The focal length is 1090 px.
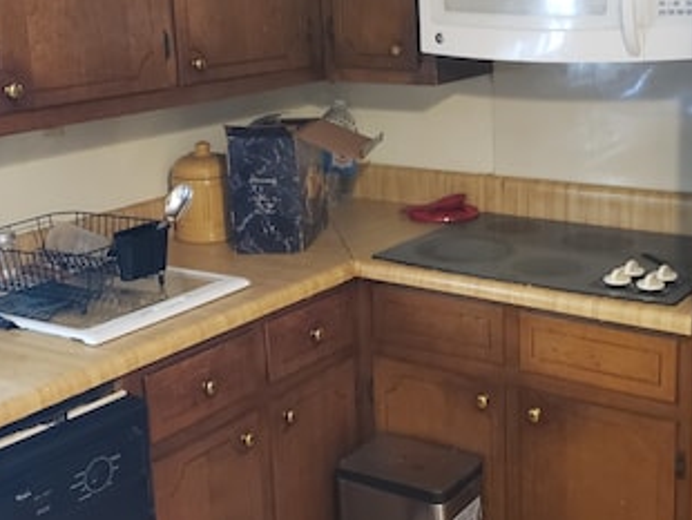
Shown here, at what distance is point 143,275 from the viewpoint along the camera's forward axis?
2.32m

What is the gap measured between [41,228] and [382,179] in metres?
1.00

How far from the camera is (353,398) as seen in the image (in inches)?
105

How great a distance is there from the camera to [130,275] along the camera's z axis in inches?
89.9

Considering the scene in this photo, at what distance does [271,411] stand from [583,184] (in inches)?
39.0

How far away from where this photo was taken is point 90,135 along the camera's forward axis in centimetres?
268

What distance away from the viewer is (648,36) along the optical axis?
217 cm

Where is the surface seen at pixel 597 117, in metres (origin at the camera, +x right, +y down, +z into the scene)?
(0.63, -0.36, 2.70)

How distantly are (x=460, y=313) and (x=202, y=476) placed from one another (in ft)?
2.15

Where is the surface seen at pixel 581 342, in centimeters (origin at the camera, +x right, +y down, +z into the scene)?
(50, 17, 228)

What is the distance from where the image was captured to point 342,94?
126 inches

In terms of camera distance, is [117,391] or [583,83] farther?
[583,83]

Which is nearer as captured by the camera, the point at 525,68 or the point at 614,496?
the point at 614,496

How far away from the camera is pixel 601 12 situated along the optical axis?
2218 mm

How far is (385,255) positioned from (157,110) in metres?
0.64

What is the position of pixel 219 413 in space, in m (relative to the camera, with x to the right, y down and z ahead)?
(-0.26, 0.31, 2.29)

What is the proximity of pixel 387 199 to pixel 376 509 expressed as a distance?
997 mm

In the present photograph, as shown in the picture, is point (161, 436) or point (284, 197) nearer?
point (161, 436)

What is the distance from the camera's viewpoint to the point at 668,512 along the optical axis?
2274 millimetres

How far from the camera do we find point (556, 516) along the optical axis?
2.45 m

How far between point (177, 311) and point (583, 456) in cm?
92
